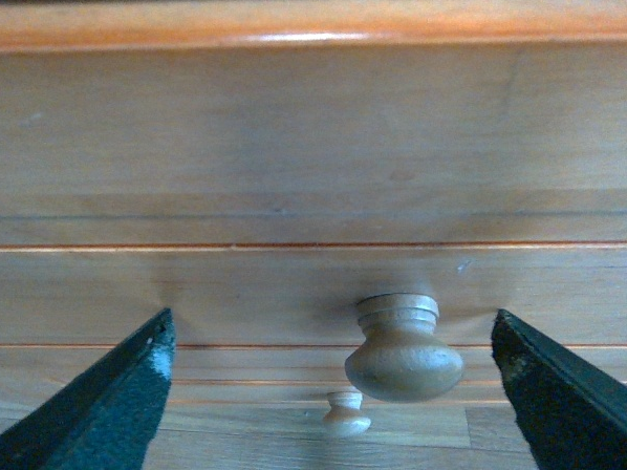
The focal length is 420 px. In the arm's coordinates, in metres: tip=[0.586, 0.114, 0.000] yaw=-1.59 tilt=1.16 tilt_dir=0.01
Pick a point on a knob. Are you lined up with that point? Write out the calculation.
Knob: at (402, 364)
Going straight down, the gripper lands at: (324, 317)
Gap right in the picture ≈ 0.014 m
Gap up in the picture ≈ -0.015 m
Picture right, in the arm's axes = (cos(yaw), sin(yaw)) = (cos(-1.59), sin(-1.59)) = (-0.019, -1.000)
Picture up, in the arm's axes = (-sin(yaw), cos(yaw)) = (1.000, -0.019)
Move = gap right × picture right + gap up × picture up = 0.014 × (-0.019, -1.000) + (-0.015) × (1.000, -0.019) = (-0.015, -0.014) m
New position = tip + move = (0.586, 0.114) + (-0.015, -0.014) = (0.571, 0.100) m
Length of the move = √((-0.015)² + (-0.014)²) = 0.021 m
Lined up (within 0.02 m)? 0.021 ≥ 0.02, so no
